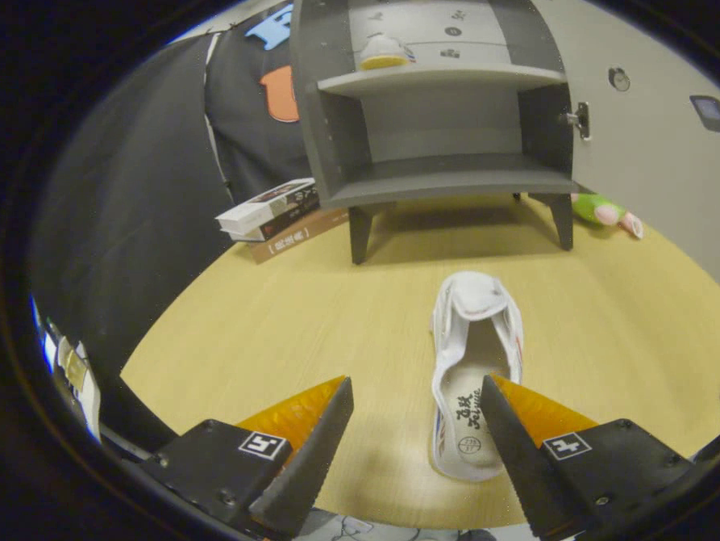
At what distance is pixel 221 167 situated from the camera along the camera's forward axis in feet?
2.629

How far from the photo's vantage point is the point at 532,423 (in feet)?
0.230

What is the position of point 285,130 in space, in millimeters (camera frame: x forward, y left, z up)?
(699, 267, 512)

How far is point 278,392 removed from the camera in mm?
216

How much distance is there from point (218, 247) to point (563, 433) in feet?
3.245

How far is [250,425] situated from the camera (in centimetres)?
8.5

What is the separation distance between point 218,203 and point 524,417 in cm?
100.4

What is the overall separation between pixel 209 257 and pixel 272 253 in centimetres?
49.8

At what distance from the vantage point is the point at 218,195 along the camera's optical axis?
0.804 metres

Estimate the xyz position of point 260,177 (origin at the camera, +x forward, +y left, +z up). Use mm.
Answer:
(802, 360, 365)

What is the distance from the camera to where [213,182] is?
77.7 cm

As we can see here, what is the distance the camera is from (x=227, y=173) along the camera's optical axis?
809 mm

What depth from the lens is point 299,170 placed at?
2.519 ft

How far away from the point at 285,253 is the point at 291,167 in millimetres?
450
